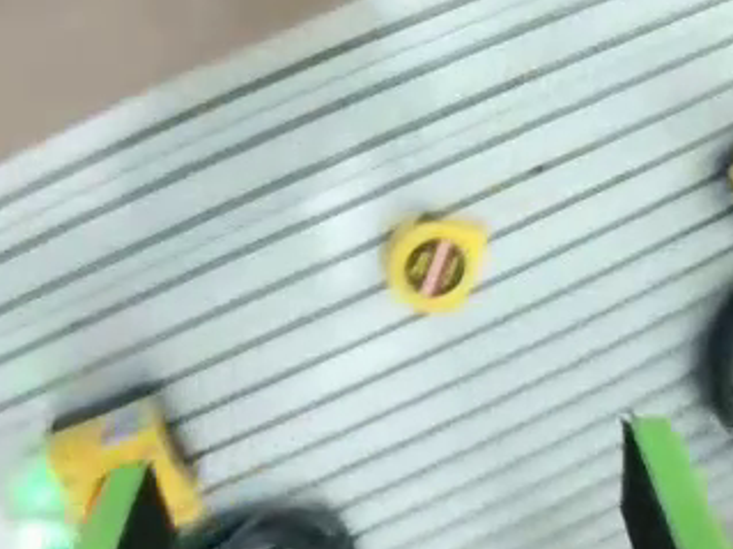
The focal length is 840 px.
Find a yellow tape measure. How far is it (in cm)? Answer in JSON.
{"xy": [435, 256], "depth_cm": 51.1}
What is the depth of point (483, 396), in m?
0.58
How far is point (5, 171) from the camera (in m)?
0.46
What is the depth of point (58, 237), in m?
0.48
